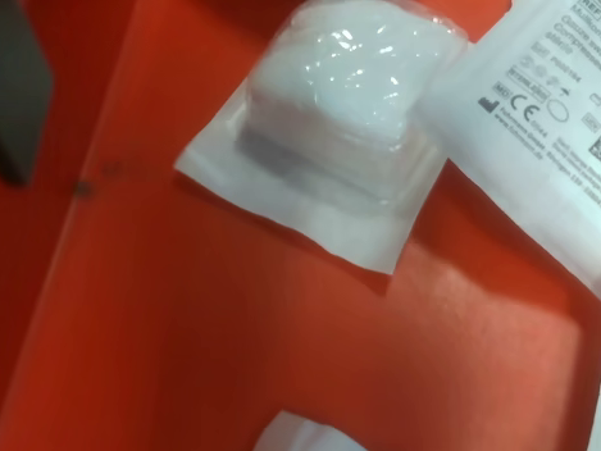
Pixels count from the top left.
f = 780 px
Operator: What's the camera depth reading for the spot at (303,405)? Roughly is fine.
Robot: 20 cm.
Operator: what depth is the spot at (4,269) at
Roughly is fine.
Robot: 19 cm.
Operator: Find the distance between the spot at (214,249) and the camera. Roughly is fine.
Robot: 22 cm.
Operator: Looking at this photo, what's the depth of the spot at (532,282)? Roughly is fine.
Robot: 21 cm.
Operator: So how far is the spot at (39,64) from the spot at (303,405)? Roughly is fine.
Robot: 12 cm.
